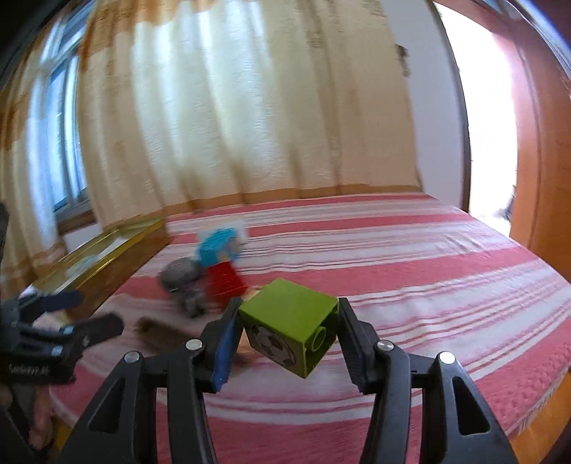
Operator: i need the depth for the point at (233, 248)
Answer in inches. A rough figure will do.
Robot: 12 inches
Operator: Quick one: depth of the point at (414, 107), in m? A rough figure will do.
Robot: 0.48 metres
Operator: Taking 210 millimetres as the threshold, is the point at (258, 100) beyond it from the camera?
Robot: Yes
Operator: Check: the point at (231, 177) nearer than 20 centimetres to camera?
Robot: No
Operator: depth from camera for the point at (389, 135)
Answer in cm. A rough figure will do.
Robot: 49 centimetres
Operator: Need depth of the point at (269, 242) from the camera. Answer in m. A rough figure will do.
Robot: 0.35 metres
